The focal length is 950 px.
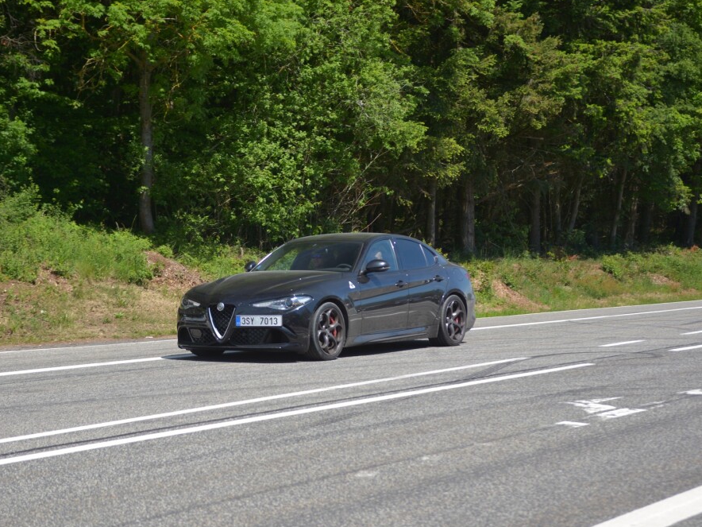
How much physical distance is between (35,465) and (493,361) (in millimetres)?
6467

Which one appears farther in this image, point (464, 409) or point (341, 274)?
point (341, 274)

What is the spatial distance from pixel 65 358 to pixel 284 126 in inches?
600

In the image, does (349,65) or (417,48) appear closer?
(349,65)

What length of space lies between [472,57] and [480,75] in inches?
72.5

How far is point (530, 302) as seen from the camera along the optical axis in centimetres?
3026

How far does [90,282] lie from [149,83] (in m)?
7.17

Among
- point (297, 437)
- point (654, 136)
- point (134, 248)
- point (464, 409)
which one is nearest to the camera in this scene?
point (297, 437)

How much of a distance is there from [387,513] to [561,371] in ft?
18.8

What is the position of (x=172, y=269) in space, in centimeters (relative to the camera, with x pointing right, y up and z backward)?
(-412, -15, -2182)

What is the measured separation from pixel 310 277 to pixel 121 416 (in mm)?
4457

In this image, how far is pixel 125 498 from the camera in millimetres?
4904

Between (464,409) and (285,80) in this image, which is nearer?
(464,409)

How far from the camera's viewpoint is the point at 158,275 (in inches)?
839

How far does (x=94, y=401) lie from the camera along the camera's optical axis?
26.6 feet

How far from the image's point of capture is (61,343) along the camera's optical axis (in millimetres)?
14823

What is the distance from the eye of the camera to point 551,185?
37945 mm

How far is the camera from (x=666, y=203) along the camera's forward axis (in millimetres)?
42779

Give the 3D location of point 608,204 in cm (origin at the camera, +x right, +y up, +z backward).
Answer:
(1275, 290, -4814)

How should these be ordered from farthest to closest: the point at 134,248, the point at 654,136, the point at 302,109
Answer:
the point at 654,136 → the point at 302,109 → the point at 134,248

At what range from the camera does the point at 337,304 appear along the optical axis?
11.4 m

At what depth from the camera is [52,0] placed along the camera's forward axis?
23895mm

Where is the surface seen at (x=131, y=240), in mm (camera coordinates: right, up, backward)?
(-5238, 551, -22502)
